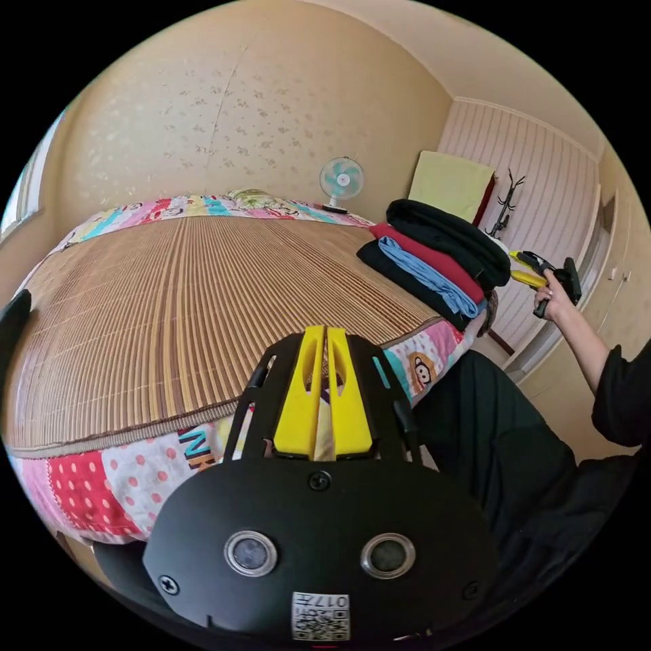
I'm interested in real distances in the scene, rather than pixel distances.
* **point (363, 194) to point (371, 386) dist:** 93.9 inches
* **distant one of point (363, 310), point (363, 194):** point (363, 194)
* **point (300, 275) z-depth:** 16.5 inches
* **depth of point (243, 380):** 7.6 inches
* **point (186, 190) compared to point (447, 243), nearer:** point (447, 243)
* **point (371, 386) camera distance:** 3.3 inches
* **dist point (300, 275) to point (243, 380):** 11.5 inches
